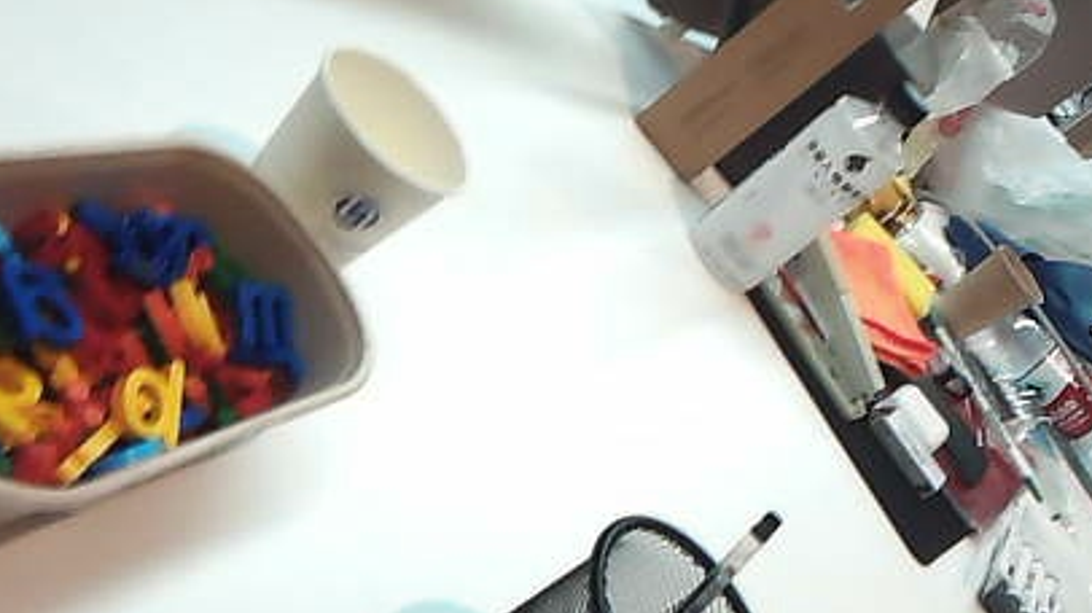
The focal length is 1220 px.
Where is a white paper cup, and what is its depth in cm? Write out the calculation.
Location: (361, 154)
Endpoints: (304, 92), (415, 216)
Apparent size = √((415 - 304)² + (216 - 92)²) = 166 px
Physical size ≈ 6.4 cm
Distance = focal length × physical size / apparent size = 1220 × 6.4 / 166 = 47.0 cm
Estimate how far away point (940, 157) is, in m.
1.671
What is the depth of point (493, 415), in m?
0.575
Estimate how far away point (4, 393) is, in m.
0.358
